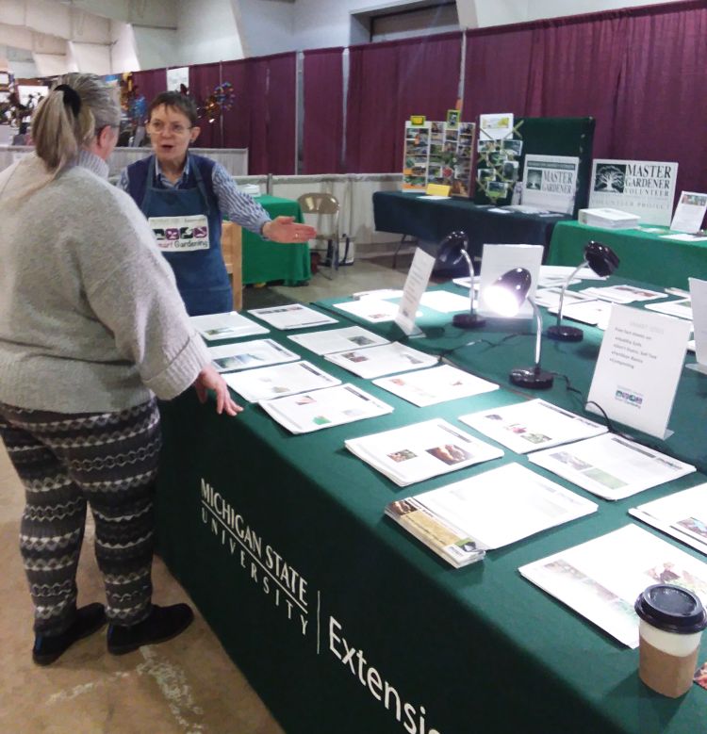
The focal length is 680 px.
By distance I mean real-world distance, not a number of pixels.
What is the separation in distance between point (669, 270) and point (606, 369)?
2.51 m

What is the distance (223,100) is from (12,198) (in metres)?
8.78

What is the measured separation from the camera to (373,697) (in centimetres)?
108

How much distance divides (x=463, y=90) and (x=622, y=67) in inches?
67.2

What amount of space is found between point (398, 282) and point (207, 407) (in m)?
4.59

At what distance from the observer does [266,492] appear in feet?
4.44

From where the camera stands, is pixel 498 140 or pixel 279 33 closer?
pixel 498 140

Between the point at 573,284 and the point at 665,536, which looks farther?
the point at 573,284

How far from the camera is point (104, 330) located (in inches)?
52.9

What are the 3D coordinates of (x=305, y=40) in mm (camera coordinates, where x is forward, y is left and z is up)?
(9055, 635, 4349)

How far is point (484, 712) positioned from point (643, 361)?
31.2 inches

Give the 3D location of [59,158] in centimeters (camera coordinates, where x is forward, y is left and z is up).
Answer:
(124, 54, 38)

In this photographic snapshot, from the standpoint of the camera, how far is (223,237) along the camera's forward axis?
14.7ft

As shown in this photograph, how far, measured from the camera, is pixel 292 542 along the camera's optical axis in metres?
1.28

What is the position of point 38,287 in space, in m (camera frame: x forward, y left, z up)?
(1.27, 0.59, 0.15)

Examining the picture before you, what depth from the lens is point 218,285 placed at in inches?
91.0

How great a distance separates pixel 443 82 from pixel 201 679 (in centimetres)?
628

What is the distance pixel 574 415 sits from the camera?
1485 mm

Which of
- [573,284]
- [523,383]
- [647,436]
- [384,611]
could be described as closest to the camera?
[384,611]

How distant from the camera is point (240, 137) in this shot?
385 inches

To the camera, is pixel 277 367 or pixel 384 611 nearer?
pixel 384 611

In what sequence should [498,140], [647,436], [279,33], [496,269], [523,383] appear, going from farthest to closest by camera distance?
1. [279,33]
2. [498,140]
3. [496,269]
4. [523,383]
5. [647,436]

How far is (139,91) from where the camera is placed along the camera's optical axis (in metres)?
11.5
